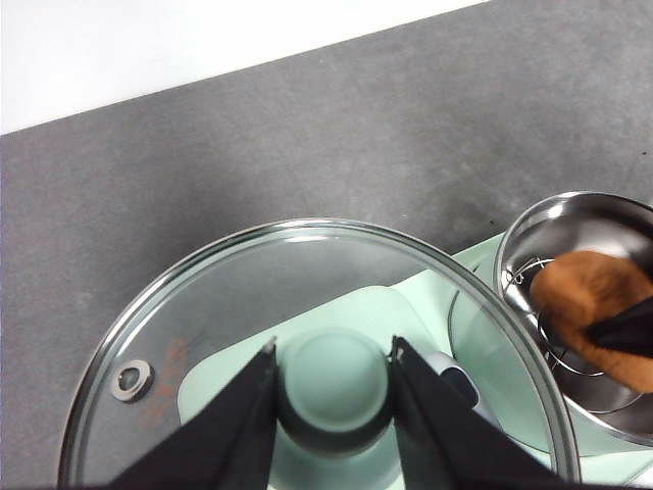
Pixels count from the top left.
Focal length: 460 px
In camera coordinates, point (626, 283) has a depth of 0.294 m.
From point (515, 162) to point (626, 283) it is 0.234 m.
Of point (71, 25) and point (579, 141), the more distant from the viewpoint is point (579, 141).
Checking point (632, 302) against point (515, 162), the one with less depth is point (632, 302).
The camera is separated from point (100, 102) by 0.474 m.
